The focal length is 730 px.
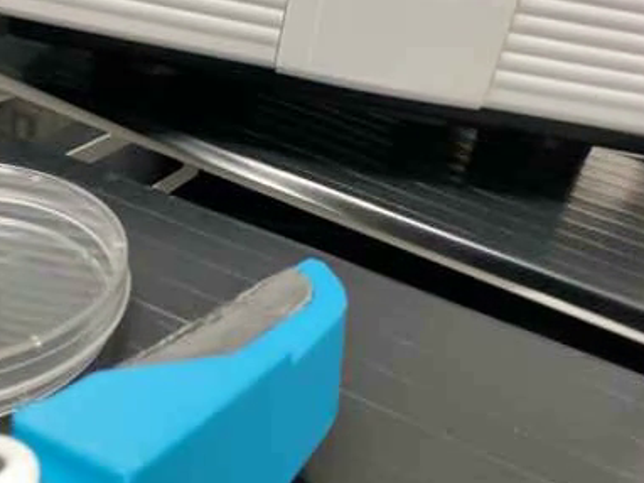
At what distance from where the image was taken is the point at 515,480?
6.10 inches

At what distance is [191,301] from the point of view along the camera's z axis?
7.09 inches

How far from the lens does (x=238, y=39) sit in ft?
0.82

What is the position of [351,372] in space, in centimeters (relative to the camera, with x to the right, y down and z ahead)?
(0.6, 2.9, 17.0)

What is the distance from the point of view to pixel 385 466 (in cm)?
14.9

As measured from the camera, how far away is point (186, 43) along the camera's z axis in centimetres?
25.0

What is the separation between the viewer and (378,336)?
184mm

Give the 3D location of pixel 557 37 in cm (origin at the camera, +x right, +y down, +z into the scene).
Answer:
(7.7, -6.7, 24.6)

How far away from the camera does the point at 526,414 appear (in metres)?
0.17

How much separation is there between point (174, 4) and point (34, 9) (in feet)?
0.17

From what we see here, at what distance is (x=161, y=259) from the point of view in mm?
192

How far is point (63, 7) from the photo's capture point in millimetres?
247

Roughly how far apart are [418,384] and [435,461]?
0.02 meters

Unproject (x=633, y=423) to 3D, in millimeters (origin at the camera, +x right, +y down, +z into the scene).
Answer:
(70, 41, 179)
